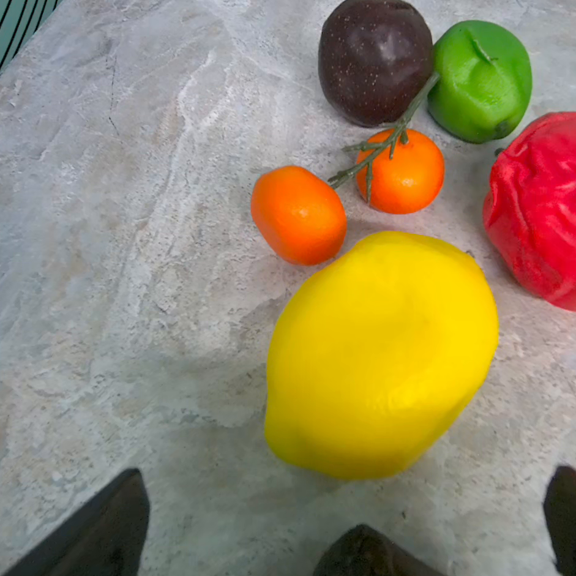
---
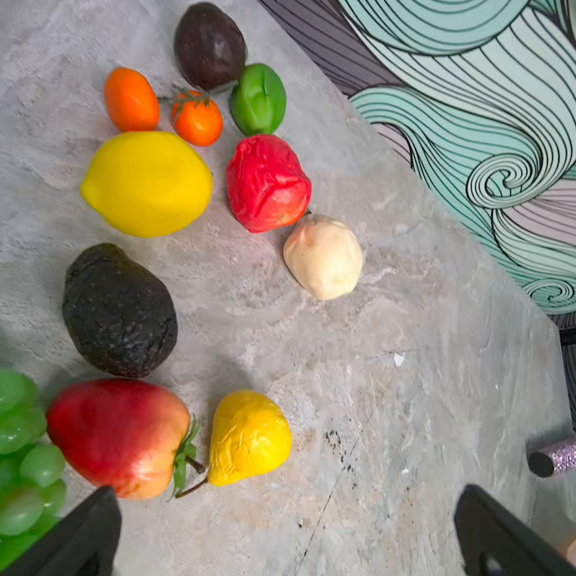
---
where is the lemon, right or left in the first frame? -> Right.
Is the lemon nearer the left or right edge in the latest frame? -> Left.
